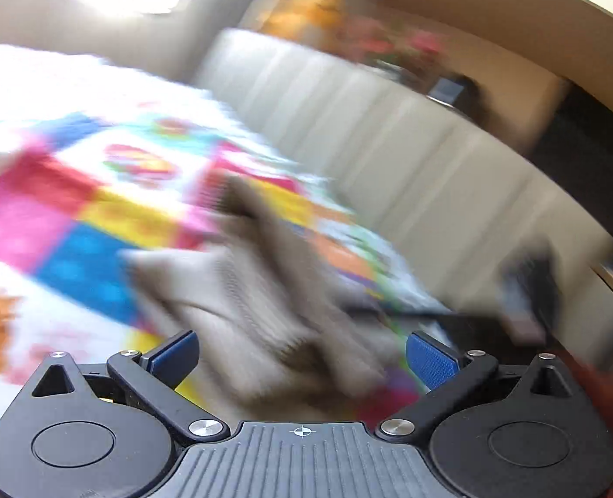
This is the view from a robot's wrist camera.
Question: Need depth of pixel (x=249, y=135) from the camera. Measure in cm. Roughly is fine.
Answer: 87

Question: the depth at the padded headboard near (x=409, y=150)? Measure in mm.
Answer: 651

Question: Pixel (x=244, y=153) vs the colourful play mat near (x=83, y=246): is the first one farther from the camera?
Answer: Yes.

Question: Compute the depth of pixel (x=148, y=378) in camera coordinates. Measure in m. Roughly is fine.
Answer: 0.08

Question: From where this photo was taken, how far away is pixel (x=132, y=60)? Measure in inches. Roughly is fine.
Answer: 62

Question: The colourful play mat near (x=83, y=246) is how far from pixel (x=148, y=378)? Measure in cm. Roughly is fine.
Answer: 22

